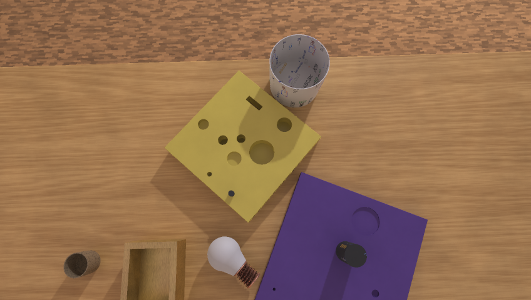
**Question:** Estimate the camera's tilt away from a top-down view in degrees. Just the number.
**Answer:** 13

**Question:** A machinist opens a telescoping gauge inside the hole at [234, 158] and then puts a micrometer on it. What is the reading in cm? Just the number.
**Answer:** 2.1

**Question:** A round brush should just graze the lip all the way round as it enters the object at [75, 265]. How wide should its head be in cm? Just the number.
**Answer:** 3.0

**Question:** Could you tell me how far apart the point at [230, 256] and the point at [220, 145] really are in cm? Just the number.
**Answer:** 15.7

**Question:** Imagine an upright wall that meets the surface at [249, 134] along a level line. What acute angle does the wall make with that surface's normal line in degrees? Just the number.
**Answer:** 0

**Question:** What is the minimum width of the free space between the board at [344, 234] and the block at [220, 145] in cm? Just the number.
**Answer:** 1.1

